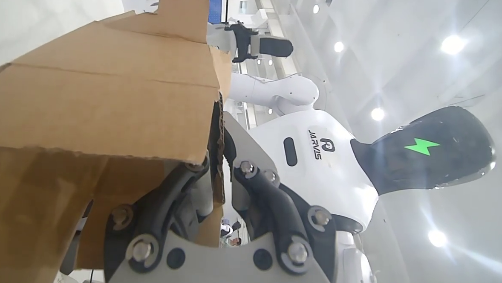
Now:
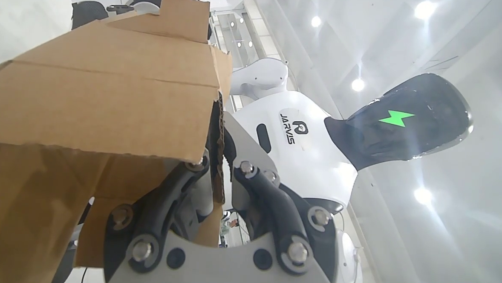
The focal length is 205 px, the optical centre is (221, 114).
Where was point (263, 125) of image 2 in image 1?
[290, 139]
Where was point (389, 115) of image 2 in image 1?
[415, 143]
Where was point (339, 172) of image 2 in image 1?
[361, 193]
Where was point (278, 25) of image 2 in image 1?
[299, 46]
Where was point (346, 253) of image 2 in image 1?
[363, 271]
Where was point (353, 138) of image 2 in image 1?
[377, 162]
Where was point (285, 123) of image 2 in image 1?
[313, 139]
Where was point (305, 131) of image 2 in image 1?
[332, 149]
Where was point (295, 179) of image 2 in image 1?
[316, 194]
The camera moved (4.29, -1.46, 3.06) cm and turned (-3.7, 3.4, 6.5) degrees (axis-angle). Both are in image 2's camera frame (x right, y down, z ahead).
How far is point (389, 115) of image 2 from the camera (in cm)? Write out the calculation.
In image 1: (415, 143)
Lens distortion: too large to triangulate
Estimated depth ≈ 42.7 cm
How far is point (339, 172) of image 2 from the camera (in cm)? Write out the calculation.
In image 1: (361, 193)
Lens distortion: too large to triangulate
Estimated depth ≈ 41.7 cm
